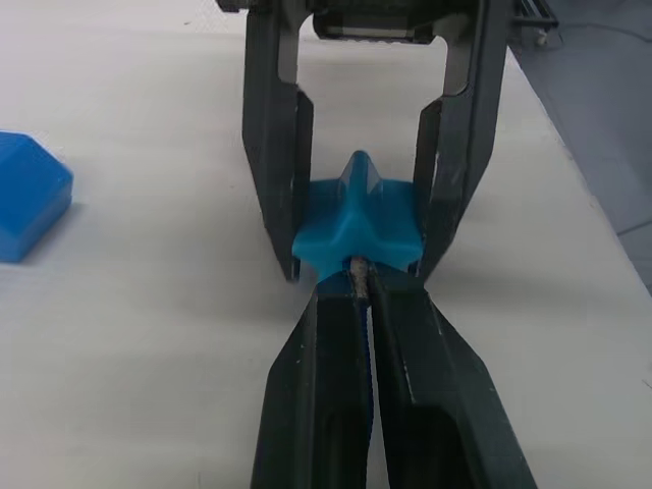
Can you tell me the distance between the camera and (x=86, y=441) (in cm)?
8.6

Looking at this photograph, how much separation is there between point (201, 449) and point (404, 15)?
0.387 feet

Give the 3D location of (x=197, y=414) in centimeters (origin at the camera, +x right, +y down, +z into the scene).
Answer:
(-2.9, 3.8, 9.0)

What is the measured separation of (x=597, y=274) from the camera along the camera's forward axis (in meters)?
0.121

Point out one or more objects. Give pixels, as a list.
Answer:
- lace (360, 273)

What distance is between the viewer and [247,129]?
0.104 metres

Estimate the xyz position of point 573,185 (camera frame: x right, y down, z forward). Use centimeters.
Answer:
(9.3, -2.1, 15.0)

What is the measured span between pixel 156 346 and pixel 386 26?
10.5 centimetres

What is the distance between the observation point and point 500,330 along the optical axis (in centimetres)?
10.5

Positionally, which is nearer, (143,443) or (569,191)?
(143,443)

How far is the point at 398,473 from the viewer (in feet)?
0.210

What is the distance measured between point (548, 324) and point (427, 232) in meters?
0.043

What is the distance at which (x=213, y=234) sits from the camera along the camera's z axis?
0.125 m

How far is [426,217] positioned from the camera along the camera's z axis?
101 millimetres

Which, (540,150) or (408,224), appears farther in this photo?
(540,150)

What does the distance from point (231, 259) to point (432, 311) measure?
6.5 cm

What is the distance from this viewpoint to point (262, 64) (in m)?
0.099

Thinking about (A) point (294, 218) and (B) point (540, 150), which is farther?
(B) point (540, 150)
